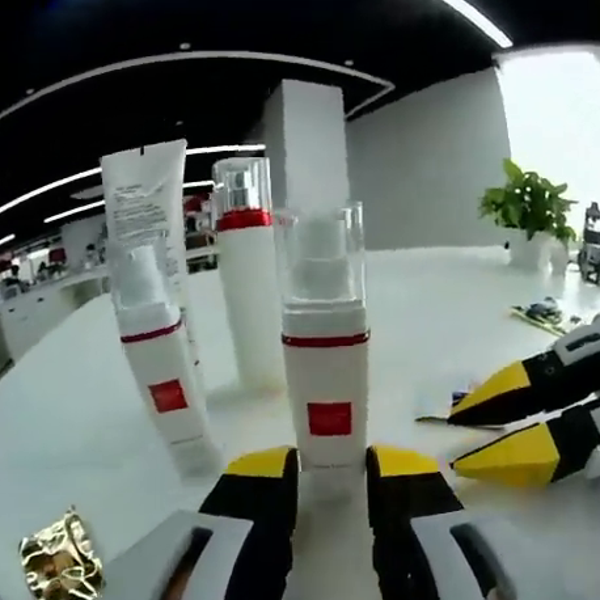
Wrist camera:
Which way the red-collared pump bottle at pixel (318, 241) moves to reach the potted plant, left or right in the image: right.
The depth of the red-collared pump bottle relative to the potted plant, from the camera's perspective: closer.
